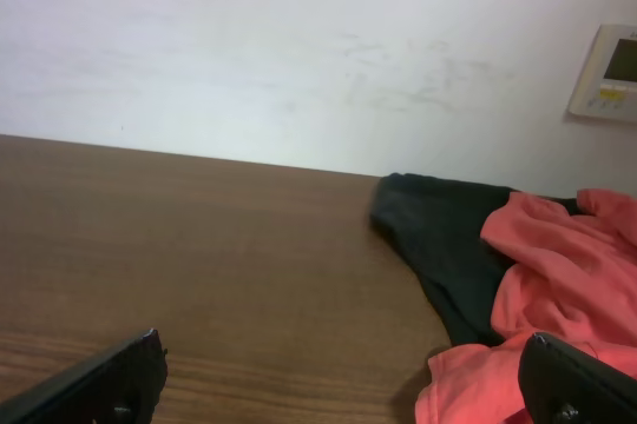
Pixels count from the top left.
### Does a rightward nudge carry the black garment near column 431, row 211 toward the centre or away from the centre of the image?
away from the centre

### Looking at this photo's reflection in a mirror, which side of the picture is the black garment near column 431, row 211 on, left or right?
left

